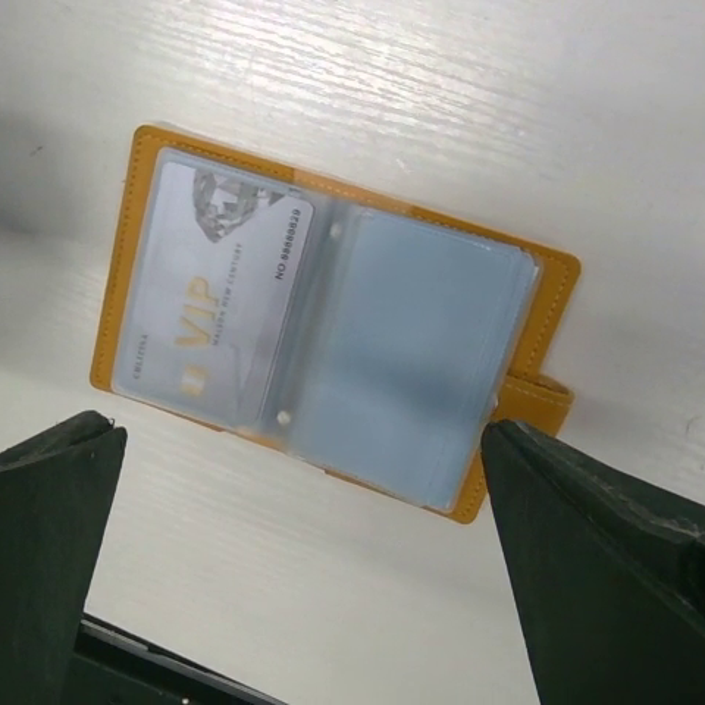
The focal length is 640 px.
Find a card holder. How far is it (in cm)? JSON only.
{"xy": [329, 319], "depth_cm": 22.3}
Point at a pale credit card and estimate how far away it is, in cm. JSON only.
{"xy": [229, 219], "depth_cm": 22.1}
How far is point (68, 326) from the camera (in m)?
0.257
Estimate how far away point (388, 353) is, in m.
0.222
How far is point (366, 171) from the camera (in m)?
0.219
